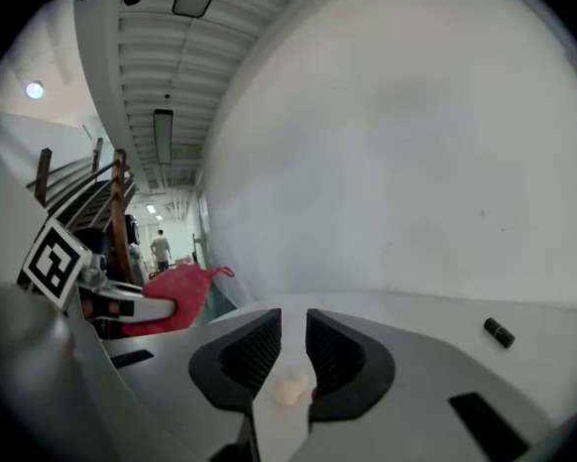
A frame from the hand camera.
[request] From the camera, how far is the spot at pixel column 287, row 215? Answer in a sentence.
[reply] Looking through the camera, the spot at pixel column 287, row 215 is about 27.8 inches away.
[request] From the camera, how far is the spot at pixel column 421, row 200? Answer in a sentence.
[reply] Looking through the camera, the spot at pixel column 421, row 200 is about 11.4 inches away.
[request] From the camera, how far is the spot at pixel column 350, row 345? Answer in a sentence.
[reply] Looking through the camera, the spot at pixel column 350, row 345 is about 2.5 inches away.
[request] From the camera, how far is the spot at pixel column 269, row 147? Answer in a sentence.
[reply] Looking through the camera, the spot at pixel column 269, row 147 is about 29.4 inches away.
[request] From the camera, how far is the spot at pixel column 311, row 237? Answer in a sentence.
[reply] Looking through the camera, the spot at pixel column 311, row 237 is about 23.7 inches away.
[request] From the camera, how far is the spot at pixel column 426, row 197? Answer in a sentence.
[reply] Looking through the camera, the spot at pixel column 426, row 197 is about 10.9 inches away.
